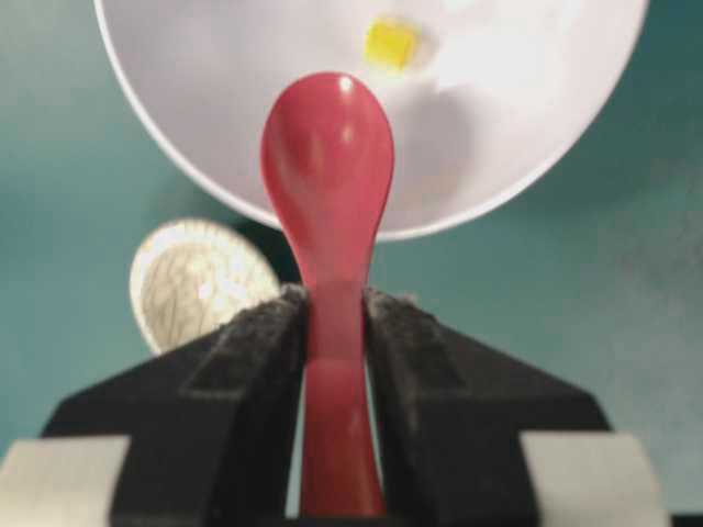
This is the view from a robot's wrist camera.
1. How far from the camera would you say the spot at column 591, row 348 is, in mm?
269
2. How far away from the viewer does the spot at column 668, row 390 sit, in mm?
269
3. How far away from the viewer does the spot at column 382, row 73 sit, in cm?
23.3
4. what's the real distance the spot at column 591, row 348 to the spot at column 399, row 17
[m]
0.140
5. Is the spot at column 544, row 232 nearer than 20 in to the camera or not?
yes
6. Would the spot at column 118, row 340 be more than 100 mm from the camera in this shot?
yes
